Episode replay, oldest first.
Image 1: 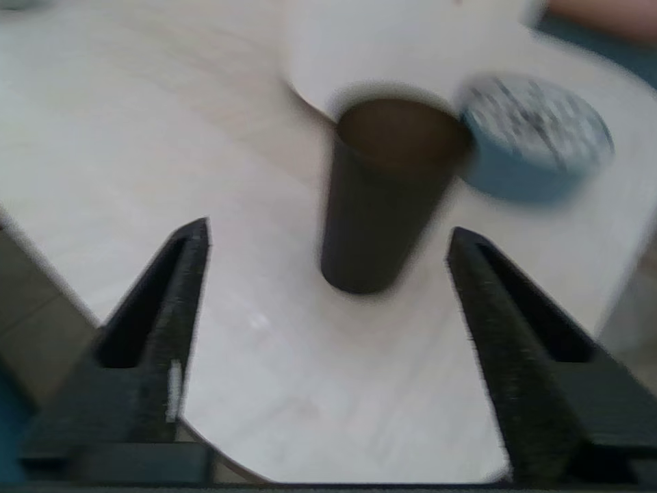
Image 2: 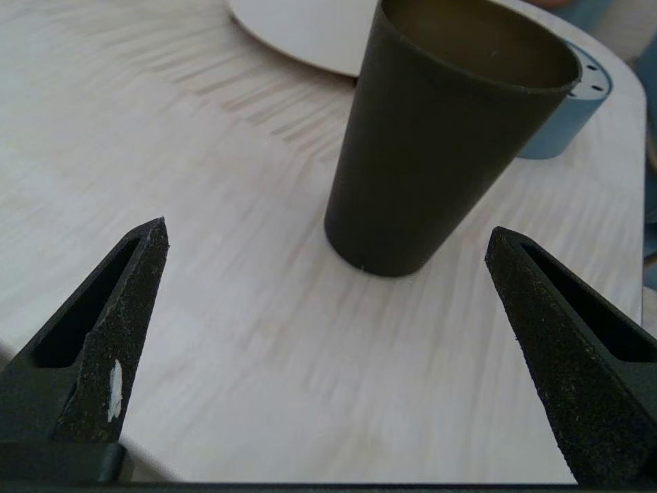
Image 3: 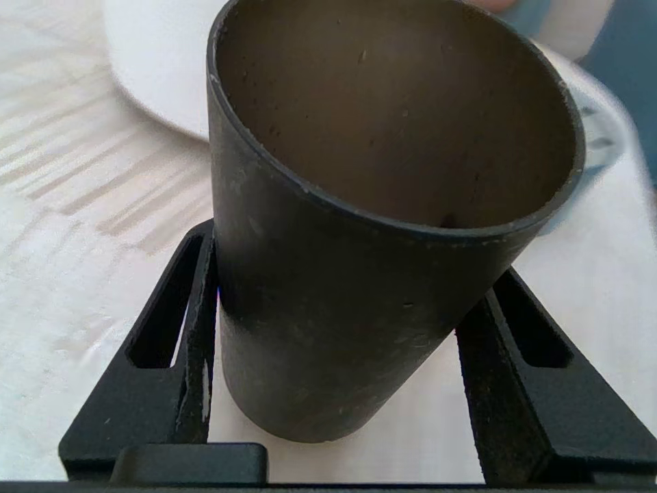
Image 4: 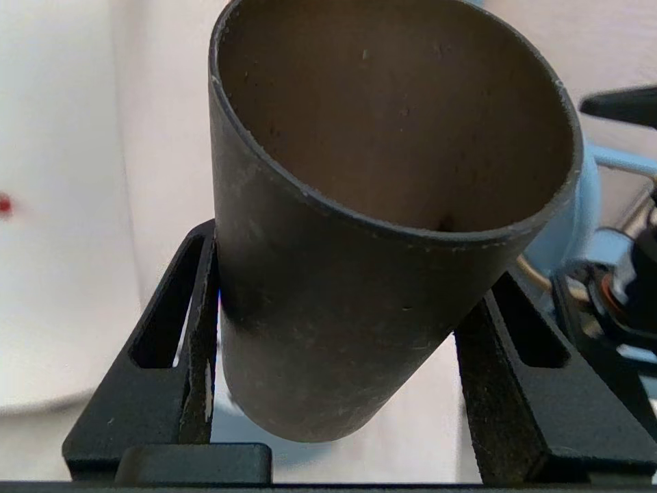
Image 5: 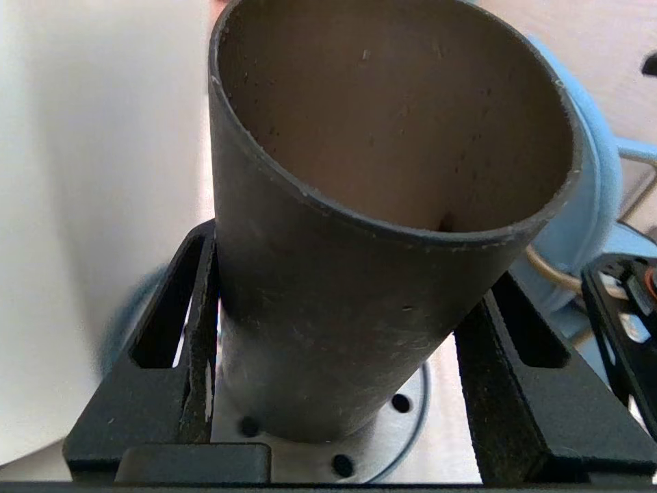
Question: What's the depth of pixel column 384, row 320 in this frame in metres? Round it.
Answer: 0.09 metres

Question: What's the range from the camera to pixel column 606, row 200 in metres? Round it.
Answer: 0.62 metres

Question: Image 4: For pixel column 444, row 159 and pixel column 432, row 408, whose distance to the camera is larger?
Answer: pixel column 432, row 408

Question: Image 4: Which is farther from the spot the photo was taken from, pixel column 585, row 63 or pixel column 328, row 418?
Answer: pixel column 585, row 63

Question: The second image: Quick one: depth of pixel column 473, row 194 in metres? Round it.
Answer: 0.21 metres

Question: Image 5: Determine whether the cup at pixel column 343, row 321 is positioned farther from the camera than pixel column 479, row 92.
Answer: no

